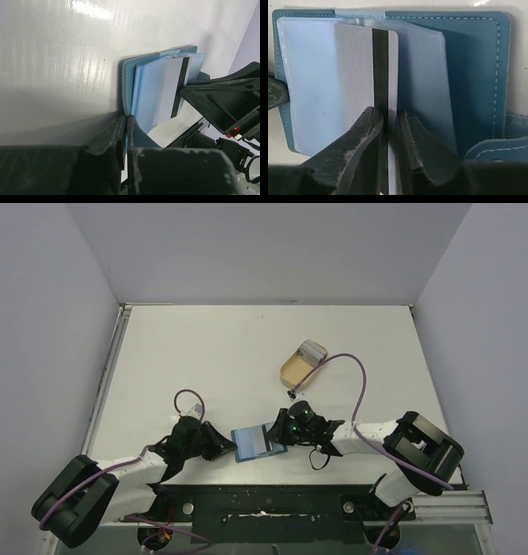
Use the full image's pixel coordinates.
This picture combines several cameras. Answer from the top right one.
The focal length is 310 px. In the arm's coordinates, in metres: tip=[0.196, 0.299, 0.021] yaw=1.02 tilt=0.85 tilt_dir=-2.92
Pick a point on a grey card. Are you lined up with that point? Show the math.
Grey card: pixel (365, 68)
Spot straight below the gripper: (391, 119)
Gap right in the image ≈ -0.015 m
Gap up in the image ≈ 0.024 m
Image right, in the arm's axes = (cos(yaw), sin(yaw)) = (cos(1.02), sin(1.02)) = (0.523, 0.852)
Image up, in the arm's axes = (-sin(yaw), cos(yaw)) = (-0.852, 0.523)
Move = gap right × image right + gap up × image up = -0.015 × (0.523, 0.852) + 0.024 × (-0.852, 0.523) = (-0.028, 0.000) m
Target = tip + move = (0.196, 0.299) + (-0.028, 0.000) = (0.168, 0.299) m
Distance to move = √((-0.028)² + 0.000²) = 0.028 m
Lined up (within 0.02 m)? 0.028 ≥ 0.02, so no
